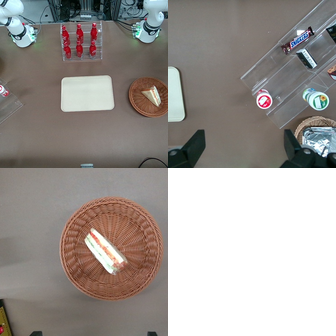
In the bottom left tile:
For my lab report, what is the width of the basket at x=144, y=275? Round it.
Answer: 29 centimetres
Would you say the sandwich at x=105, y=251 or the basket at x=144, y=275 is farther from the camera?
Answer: the basket
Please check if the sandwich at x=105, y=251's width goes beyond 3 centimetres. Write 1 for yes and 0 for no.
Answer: 1
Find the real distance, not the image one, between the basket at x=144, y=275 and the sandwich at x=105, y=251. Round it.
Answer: 16 centimetres
